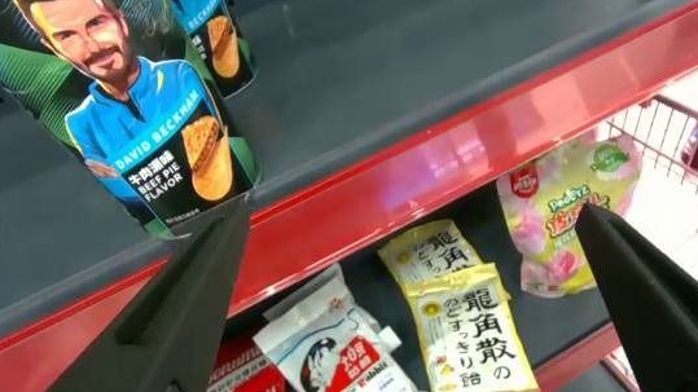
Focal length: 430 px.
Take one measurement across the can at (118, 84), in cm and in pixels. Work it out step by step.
Physical span ≈ 6.3 cm
Endpoints: (61, 141), (179, 25)
Span in pixels = √((179 - 61)² + (141 - 25)²) = 165 px
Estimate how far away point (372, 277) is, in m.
0.672
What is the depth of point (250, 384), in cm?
56.1
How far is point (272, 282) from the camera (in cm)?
21.1
